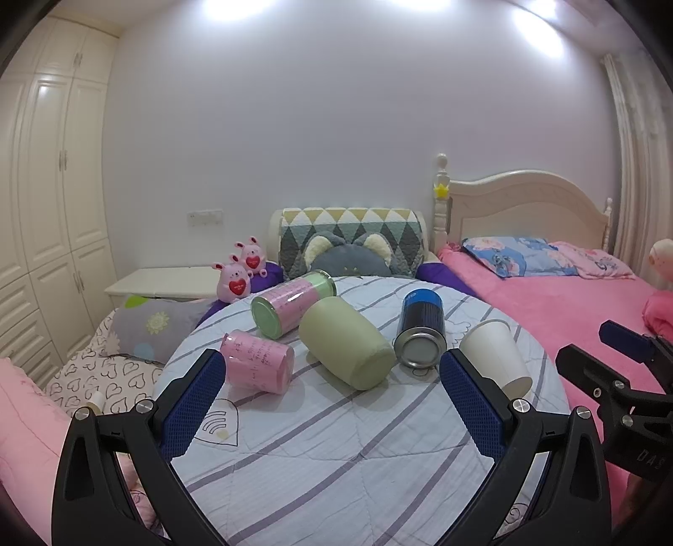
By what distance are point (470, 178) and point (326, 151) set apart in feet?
2.622

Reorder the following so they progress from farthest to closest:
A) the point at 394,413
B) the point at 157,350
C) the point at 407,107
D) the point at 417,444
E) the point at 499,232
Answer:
the point at 499,232 > the point at 407,107 > the point at 157,350 > the point at 394,413 > the point at 417,444

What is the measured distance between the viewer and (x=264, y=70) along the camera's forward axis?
102.0 cm

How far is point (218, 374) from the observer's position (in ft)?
0.331

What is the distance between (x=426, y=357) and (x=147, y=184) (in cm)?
174.3

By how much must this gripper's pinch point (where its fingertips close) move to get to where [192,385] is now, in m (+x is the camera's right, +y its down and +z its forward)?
(-0.050, 0.005, -0.052)

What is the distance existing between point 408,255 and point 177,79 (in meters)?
1.686

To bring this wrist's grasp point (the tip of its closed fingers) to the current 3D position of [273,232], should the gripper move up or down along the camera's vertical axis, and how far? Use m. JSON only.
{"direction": "up", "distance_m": 0.238}

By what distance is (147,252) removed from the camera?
143.7cm

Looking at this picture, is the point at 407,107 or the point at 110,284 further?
the point at 110,284

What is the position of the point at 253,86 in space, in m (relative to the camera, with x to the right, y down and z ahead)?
(-0.410, -1.004, 1.057)

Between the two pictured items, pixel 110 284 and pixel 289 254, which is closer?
pixel 289 254

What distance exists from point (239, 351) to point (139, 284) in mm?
1402

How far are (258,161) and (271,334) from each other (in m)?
1.134

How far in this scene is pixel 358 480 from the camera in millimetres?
163

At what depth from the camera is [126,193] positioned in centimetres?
128.1

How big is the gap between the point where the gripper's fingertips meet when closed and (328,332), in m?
0.159

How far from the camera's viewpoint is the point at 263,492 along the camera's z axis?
148 mm

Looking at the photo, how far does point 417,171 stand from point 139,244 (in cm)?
179.9

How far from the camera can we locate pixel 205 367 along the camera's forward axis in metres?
0.092

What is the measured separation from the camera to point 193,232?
1386 mm

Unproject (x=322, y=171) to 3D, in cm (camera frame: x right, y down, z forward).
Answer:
(-4.0, -52.7, 124.3)

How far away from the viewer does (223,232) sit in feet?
4.528

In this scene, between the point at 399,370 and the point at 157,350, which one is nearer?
the point at 399,370

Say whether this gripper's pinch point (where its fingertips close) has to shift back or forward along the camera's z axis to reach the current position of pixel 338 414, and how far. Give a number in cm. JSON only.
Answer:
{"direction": "forward", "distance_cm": 10.6}

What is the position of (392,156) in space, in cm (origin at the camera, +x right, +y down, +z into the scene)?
(31.3, -61.0, 119.4)

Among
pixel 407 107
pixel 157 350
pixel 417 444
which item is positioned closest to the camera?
pixel 417 444
